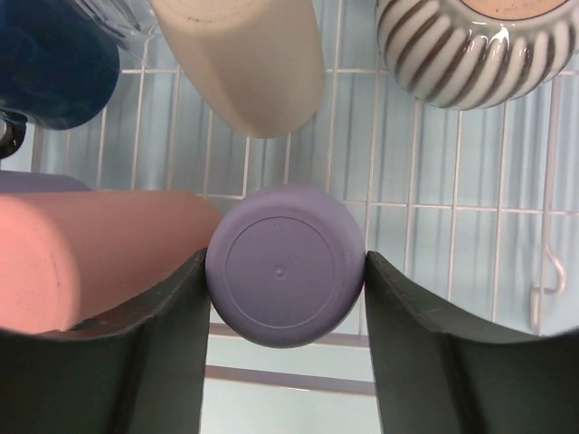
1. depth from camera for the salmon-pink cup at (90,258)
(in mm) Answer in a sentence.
The distance from the camera to the salmon-pink cup at (90,258) is 109 mm.
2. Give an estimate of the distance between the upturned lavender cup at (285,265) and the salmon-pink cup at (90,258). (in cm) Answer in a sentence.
The distance separating the upturned lavender cup at (285,265) and the salmon-pink cup at (90,258) is roughly 6.1 cm.
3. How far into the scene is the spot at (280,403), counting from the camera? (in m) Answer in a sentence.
The distance between the lens and the spot at (280,403) is 0.208 m.
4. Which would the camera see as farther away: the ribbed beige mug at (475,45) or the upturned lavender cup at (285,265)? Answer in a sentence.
Between the ribbed beige mug at (475,45) and the upturned lavender cup at (285,265), the one lying at greater depth is the ribbed beige mug.
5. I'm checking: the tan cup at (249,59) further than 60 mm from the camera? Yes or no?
Yes
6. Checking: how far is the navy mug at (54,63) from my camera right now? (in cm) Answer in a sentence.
The z-distance from the camera to the navy mug at (54,63) is 19.6 cm.
